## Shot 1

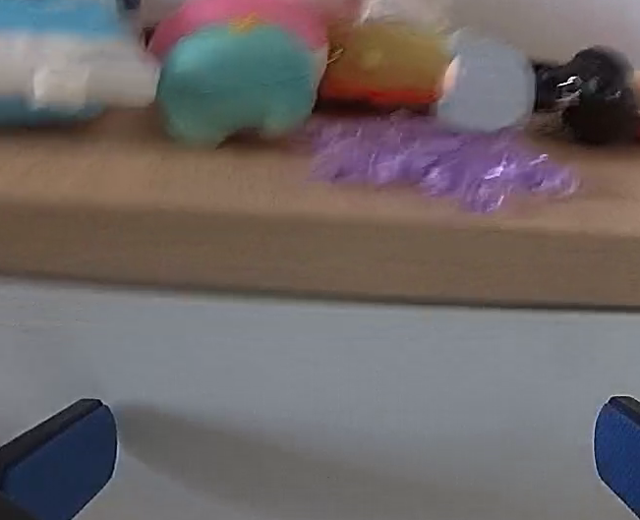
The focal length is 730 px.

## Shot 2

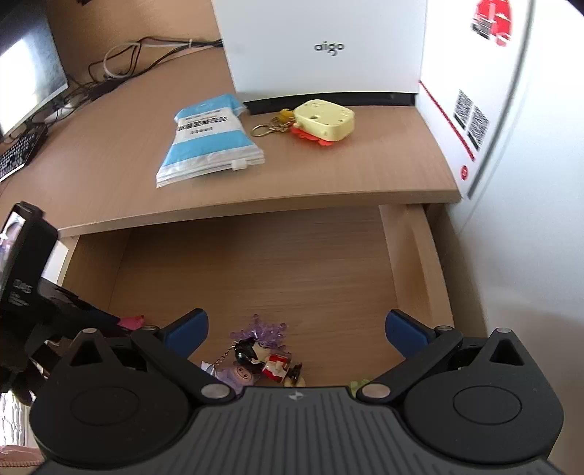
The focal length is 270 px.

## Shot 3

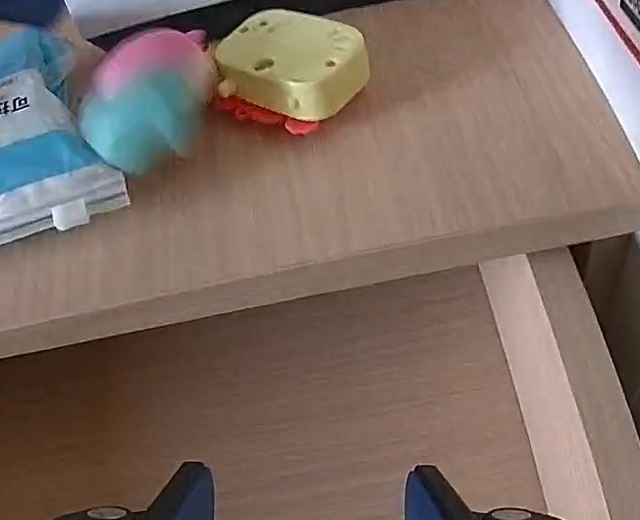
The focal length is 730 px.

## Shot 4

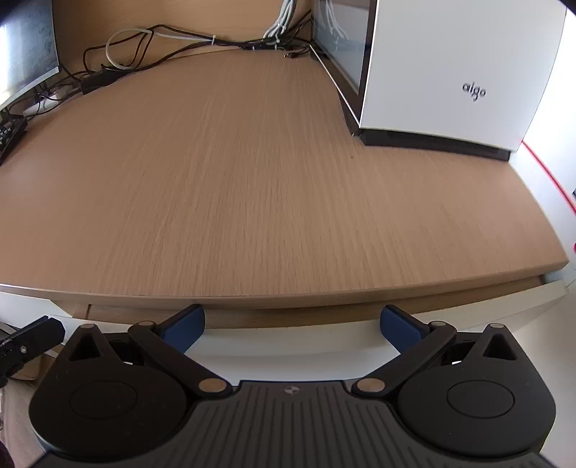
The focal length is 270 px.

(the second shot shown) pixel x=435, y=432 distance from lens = 40 mm
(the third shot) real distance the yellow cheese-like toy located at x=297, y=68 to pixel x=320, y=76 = 10 mm
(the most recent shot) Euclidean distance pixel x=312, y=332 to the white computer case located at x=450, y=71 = 228 mm
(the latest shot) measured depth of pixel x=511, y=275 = 146 mm
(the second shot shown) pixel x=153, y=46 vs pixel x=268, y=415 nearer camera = Pixel x=268, y=415
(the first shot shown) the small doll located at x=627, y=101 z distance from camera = 207 mm
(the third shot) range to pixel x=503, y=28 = 269 mm
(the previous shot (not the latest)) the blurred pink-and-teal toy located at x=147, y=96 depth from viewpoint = 233 mm
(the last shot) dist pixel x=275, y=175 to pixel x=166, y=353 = 155 mm
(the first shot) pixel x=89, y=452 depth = 117 mm
